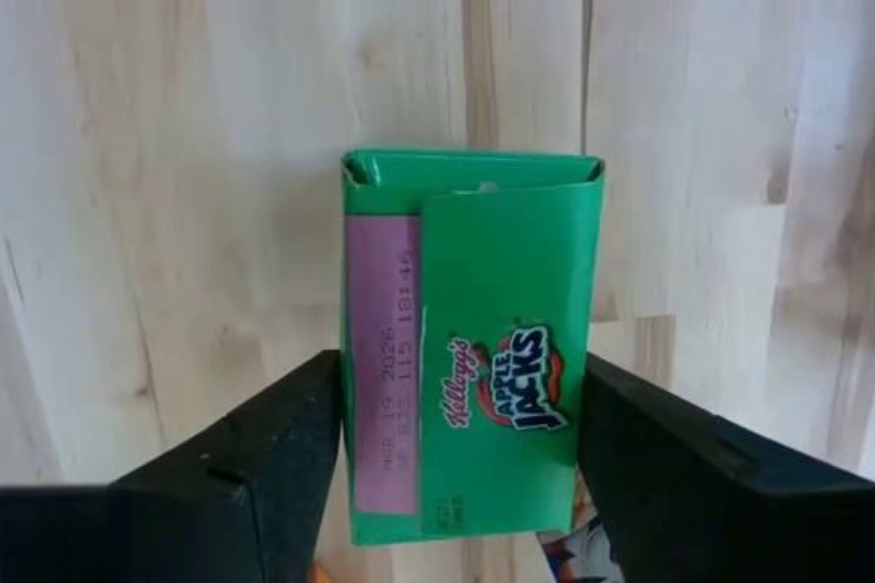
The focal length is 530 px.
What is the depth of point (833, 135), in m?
0.209
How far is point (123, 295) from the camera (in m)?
0.201
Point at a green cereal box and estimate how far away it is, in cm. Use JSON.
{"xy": [465, 324], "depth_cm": 8.8}
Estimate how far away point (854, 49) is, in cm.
20.1
